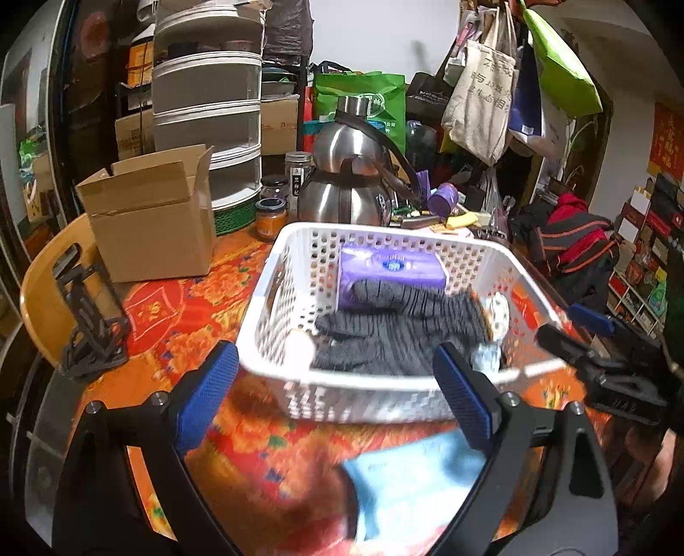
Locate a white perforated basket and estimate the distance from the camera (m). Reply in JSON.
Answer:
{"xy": [295, 274], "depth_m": 0.332}

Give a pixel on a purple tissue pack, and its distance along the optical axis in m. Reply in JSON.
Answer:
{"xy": [389, 270], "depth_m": 0.274}

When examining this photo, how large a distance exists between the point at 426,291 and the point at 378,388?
0.138 metres

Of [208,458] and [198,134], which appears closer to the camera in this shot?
[208,458]

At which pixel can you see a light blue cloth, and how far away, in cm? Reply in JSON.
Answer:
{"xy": [419, 479], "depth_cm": 16.5}

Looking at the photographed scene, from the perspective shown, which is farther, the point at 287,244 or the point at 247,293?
the point at 247,293

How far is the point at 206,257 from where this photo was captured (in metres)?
0.397

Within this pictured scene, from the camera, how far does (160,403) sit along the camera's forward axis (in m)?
0.064

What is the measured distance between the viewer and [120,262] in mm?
339

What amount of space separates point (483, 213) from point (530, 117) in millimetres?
352

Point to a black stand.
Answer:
[90,317]

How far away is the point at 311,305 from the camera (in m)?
0.362

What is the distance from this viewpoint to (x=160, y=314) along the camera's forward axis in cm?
32.8

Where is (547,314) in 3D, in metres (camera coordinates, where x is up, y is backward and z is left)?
(-0.048, -0.211, -0.228)

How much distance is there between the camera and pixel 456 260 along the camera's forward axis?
0.339 metres

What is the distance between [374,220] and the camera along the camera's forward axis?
40.5 cm

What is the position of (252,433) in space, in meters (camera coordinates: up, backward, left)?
(-0.166, -0.220, 0.085)

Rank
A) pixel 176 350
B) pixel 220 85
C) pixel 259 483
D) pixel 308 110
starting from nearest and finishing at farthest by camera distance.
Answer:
pixel 259 483, pixel 176 350, pixel 220 85, pixel 308 110

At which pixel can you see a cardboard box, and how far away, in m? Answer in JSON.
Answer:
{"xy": [150, 218], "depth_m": 0.314}

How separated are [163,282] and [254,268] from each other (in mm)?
169

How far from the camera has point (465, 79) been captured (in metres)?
0.575

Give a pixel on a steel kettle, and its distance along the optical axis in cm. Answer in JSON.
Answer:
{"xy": [351, 188], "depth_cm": 38.7}

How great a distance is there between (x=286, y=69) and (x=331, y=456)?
1012mm
